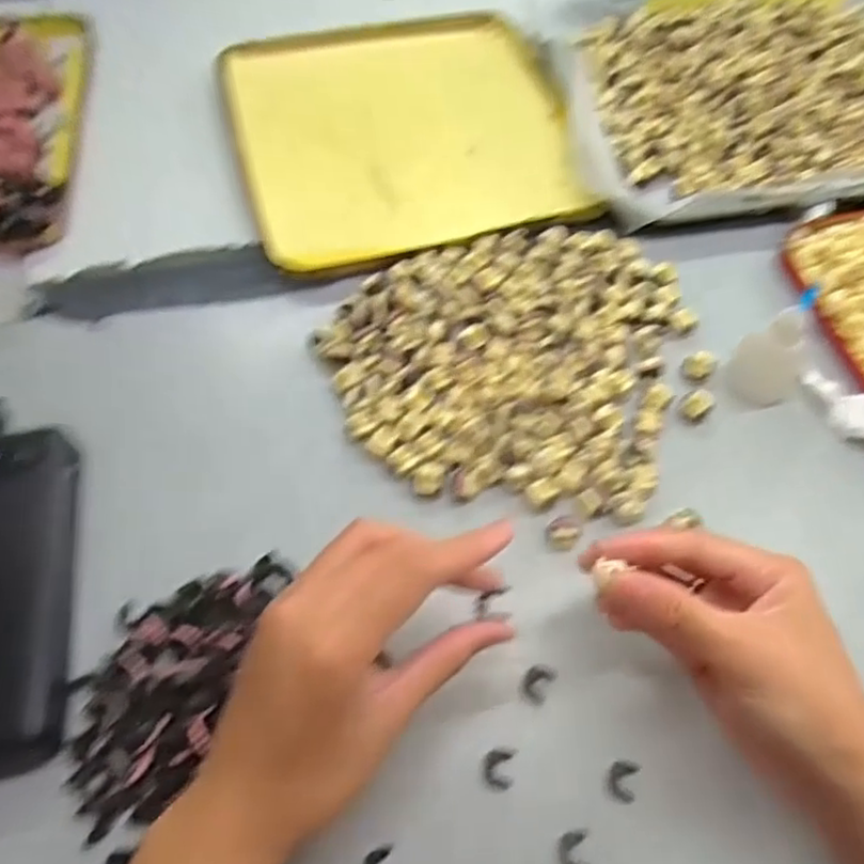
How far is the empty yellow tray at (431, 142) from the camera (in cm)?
52.3
